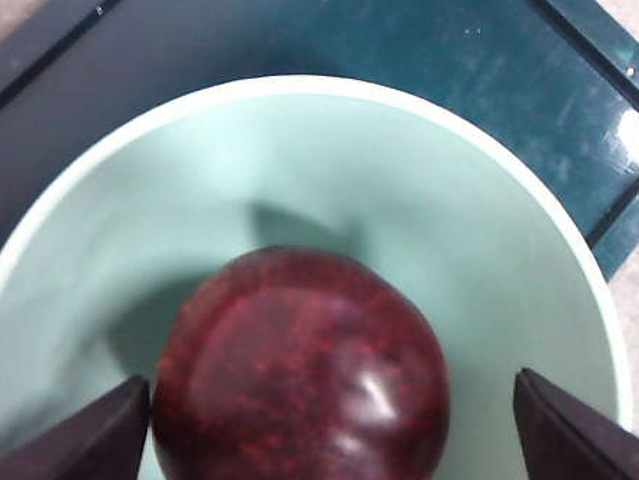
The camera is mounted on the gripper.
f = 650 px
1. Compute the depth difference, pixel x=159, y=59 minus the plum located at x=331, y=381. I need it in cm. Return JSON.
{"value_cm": 6.6}
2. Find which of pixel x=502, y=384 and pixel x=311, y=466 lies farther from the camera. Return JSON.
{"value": "pixel x=502, y=384"}
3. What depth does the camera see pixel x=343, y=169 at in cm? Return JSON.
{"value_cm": 15.2}
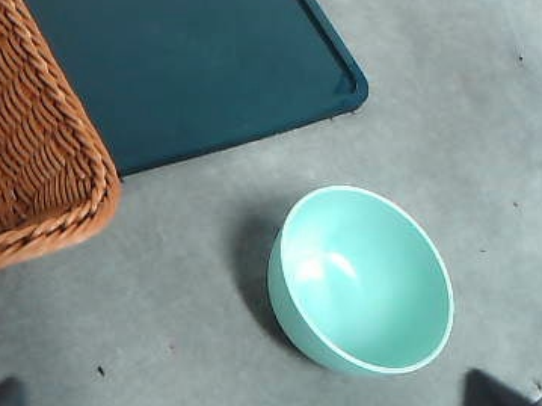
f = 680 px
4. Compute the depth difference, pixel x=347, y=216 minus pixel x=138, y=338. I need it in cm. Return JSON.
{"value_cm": 7.1}
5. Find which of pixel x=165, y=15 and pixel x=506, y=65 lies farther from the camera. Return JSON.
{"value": "pixel x=506, y=65"}
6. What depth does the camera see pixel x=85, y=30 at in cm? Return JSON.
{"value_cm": 46.5}
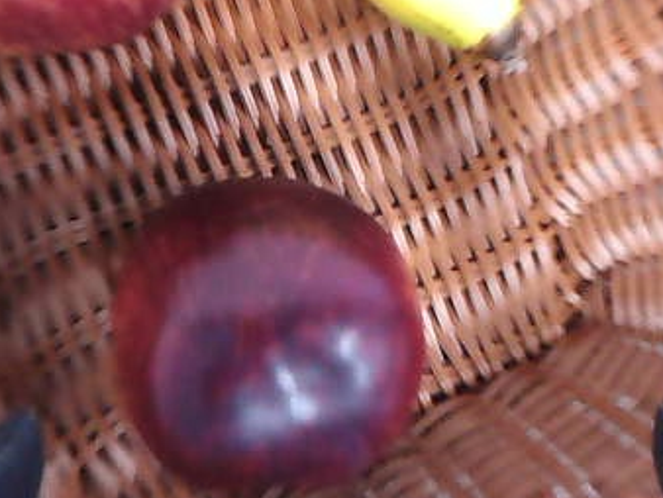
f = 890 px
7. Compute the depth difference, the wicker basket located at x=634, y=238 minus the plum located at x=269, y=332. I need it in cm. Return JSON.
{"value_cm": 5.2}
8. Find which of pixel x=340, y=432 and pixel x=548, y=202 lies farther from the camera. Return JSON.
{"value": "pixel x=548, y=202"}
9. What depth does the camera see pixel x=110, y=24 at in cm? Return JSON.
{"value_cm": 17.1}
